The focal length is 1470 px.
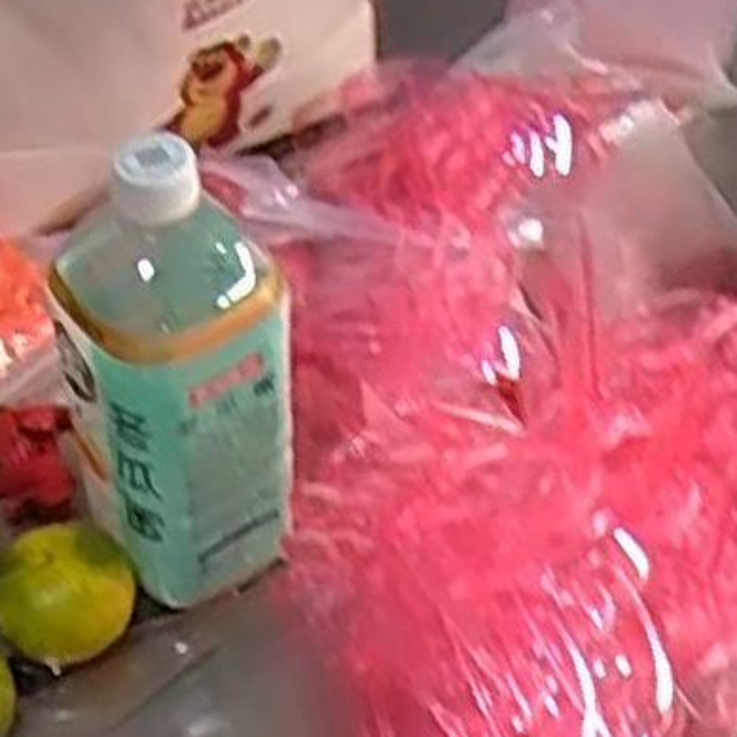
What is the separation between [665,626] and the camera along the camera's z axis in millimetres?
554

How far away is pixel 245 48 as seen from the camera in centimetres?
79.4

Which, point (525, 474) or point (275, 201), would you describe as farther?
point (275, 201)

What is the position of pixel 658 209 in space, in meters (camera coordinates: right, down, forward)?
(0.149, -0.081, 0.795)

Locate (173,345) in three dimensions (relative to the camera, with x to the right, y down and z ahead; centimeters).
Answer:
(-7.1, -0.8, 53.5)

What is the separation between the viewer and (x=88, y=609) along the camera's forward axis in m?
0.61

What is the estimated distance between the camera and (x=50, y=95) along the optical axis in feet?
2.45

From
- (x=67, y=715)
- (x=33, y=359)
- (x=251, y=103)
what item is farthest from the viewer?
(x=251, y=103)

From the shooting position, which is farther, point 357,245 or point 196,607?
point 357,245

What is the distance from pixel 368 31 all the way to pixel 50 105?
0.711 feet

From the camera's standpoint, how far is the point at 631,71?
0.90m

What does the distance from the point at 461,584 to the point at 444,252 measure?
11.23 inches

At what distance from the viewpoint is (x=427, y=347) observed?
71.4cm

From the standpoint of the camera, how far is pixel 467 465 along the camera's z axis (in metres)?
0.49

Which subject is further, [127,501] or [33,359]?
[33,359]

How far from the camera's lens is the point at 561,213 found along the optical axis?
0.78 m

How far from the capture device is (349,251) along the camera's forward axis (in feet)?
2.46

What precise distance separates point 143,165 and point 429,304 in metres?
0.22

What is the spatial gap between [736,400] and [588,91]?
1.254 ft

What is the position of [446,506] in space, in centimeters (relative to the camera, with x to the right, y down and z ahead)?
(2.5, 4.5, 48.1)

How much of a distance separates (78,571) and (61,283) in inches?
5.03

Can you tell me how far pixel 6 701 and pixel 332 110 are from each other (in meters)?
0.38

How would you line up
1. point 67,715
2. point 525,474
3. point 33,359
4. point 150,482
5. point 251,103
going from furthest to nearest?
1. point 251,103
2. point 33,359
3. point 67,715
4. point 150,482
5. point 525,474
